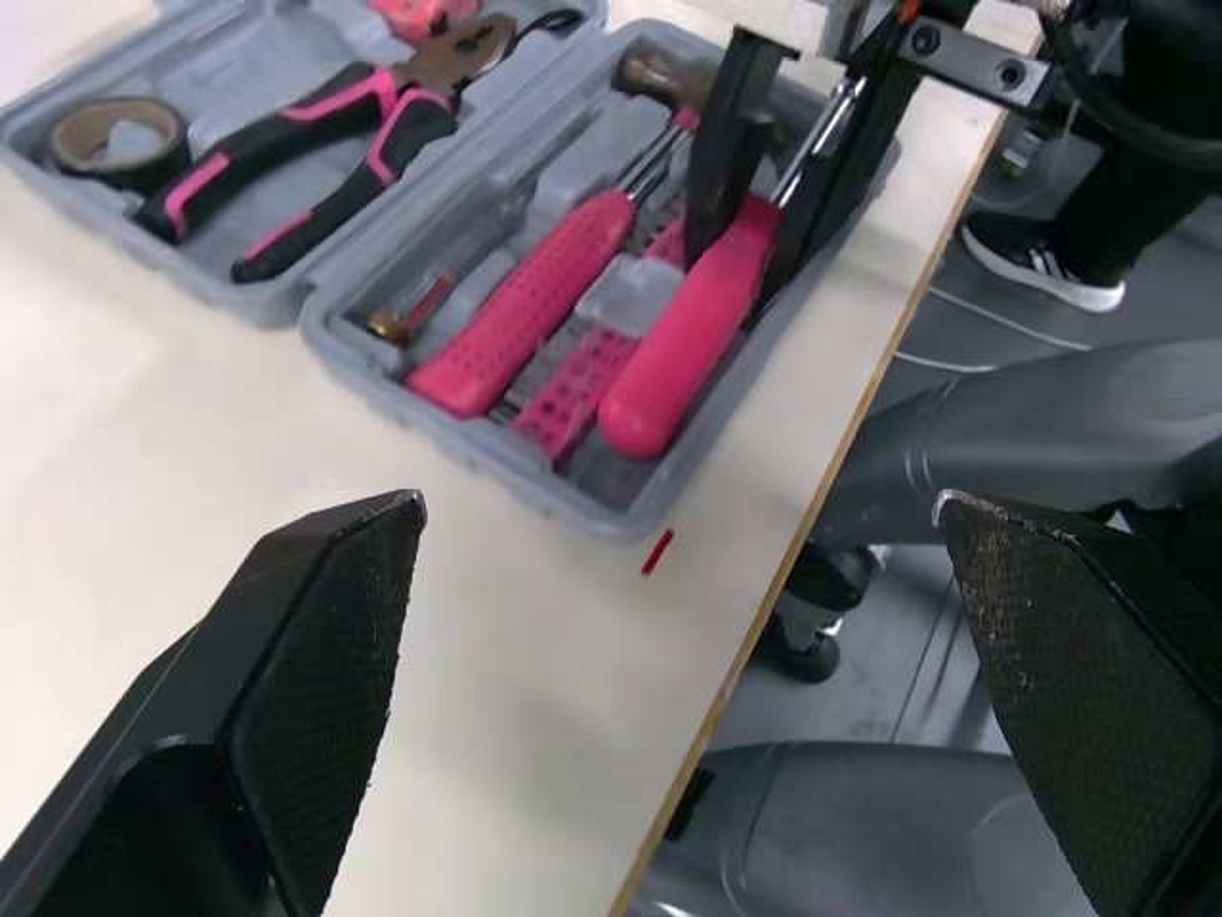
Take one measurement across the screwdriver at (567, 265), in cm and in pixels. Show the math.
True span ≈ 2.1 cm
Edges: (542, 241), (589, 286)
Apparent span = √((589 − 542)² + (286 − 241)²) = 65 px
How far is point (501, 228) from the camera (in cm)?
25.6
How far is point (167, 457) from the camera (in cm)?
21.4
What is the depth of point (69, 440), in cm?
21.3
